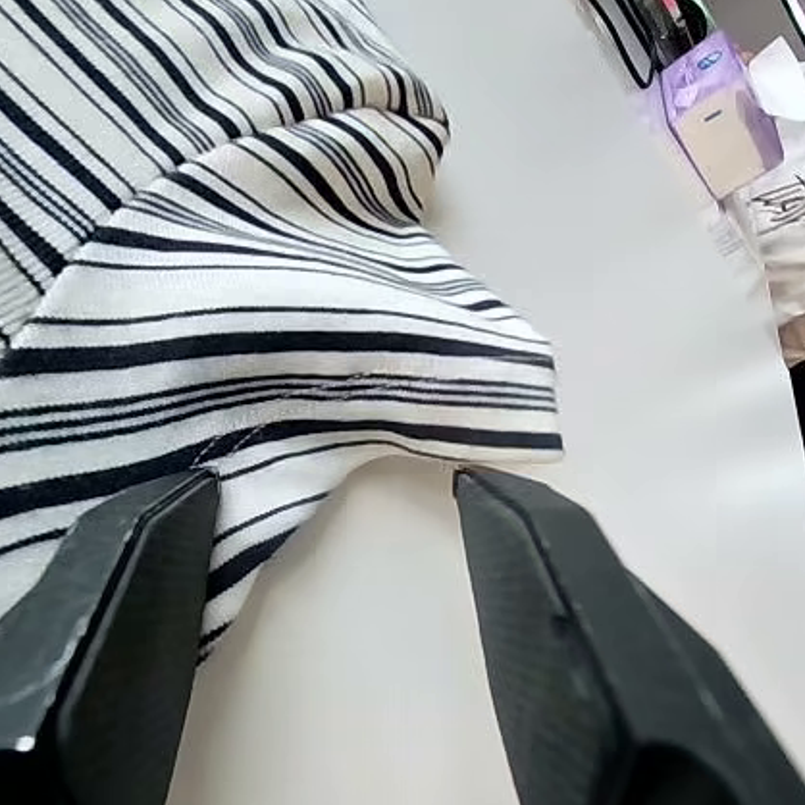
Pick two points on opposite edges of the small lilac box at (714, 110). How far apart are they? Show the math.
Physical size ~ 13.5 cm
Edge pixels: (683, 56), (753, 177)
Size in pixels = sqrt((753 - 683)**2 + (177 - 56)**2) = 140 px
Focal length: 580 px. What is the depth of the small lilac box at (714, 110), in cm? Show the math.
Depth = focal length * physical size / size in pixels = 580 * 13.5 / 140 = 55.9 cm
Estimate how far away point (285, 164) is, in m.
0.130
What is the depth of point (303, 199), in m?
0.133
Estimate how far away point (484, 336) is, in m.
0.145
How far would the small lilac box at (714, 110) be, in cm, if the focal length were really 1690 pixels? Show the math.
Depth = focal length * physical size / size in pixels = 1690 * 13.5 / 140 = 163.0 cm
